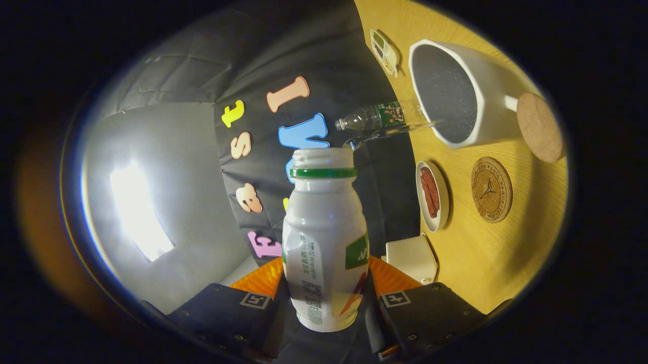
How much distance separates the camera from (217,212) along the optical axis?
139.1 centimetres

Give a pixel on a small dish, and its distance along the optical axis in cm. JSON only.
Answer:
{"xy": [433, 194], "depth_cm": 29.3}

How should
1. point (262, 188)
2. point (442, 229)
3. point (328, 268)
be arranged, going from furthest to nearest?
point (262, 188) > point (442, 229) > point (328, 268)

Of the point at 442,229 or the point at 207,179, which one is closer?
the point at 442,229

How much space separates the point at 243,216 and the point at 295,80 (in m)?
1.118

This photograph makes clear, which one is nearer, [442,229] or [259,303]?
[259,303]

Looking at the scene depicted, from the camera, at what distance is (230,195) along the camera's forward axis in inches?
44.71

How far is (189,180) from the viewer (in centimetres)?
112.3

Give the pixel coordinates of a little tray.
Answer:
(385, 51)

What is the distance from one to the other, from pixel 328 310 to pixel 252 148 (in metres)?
1.089

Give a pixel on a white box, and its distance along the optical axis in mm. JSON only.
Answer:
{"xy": [411, 258], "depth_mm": 323}

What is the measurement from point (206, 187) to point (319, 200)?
5.550ft

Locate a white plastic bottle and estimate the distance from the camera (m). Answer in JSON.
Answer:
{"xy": [324, 237], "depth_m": 0.077}

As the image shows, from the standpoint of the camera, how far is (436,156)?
0.908ft

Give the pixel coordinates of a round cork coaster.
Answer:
[491,189]

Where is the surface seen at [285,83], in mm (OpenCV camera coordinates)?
(-265, -729, 781)

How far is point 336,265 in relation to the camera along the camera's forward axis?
7.9 cm

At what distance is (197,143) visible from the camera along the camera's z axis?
1165 mm

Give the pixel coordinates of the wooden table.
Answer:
(486, 263)

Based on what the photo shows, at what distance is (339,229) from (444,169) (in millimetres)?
274

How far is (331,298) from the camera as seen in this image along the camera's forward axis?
0.082 metres

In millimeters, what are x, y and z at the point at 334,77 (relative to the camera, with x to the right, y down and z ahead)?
(29, -675, 691)

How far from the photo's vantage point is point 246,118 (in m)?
0.934
